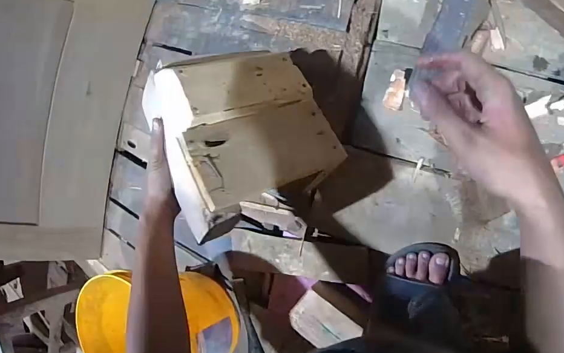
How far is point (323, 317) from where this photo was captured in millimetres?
624

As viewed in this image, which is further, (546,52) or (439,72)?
(546,52)

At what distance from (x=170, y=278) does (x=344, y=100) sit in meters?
0.398

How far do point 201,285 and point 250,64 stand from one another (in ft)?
1.489

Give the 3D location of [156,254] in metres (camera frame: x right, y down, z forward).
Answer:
(-0.174, 0.111, 0.489)

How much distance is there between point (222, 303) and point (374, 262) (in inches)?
13.11

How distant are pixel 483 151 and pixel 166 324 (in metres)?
0.404

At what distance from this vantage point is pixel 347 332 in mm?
607

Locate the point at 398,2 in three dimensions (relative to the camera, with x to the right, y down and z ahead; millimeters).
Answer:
(192, -287, 549)

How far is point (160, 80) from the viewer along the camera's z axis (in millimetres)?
488

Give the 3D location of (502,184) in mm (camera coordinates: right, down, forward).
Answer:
(158, 11, 236)

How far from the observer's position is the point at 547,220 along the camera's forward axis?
22.4 centimetres

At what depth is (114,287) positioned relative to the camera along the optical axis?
70.8 centimetres

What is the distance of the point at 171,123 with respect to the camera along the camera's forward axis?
484 millimetres

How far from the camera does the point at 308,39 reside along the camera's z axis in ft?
2.066

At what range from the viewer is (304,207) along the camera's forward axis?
667mm

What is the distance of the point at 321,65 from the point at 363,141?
0.155m

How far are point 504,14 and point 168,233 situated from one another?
1.991 ft

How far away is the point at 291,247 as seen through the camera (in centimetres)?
67.9
